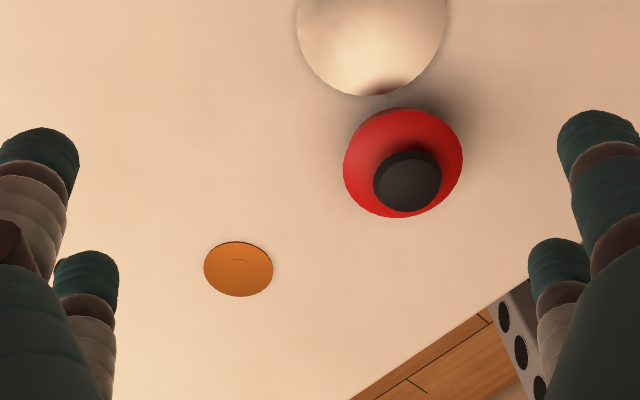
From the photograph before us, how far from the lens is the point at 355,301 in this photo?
16.13 inches

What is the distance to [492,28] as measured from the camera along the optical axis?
0.971 ft

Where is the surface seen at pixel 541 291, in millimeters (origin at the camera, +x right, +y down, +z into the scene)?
(57, 24, 124)

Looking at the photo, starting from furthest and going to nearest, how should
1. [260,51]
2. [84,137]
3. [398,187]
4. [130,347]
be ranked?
1. [130,347]
2. [84,137]
3. [260,51]
4. [398,187]

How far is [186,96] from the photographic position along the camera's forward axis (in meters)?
0.314

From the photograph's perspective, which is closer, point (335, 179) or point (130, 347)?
point (335, 179)

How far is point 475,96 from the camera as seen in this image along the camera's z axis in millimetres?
318

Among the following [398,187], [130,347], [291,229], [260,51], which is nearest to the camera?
[398,187]

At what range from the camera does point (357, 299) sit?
1.340 feet

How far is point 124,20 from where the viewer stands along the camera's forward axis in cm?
28.9

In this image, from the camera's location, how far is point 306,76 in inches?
12.16

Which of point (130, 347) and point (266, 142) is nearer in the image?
point (266, 142)

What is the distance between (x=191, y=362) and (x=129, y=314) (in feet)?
0.249

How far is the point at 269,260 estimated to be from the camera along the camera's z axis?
1.255 feet

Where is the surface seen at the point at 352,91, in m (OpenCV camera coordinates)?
(0.021, -0.070, 0.312)

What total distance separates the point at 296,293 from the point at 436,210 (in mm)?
135

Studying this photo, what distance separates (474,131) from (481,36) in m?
0.064

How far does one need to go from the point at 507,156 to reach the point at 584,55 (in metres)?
0.079

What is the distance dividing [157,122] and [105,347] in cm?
23.9

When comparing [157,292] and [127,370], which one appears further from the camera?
[127,370]

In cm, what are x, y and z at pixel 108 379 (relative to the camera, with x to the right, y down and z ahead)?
(-4.6, 3.9, 10.4)

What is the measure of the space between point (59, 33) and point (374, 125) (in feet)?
0.653

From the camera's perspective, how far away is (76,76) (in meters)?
0.306
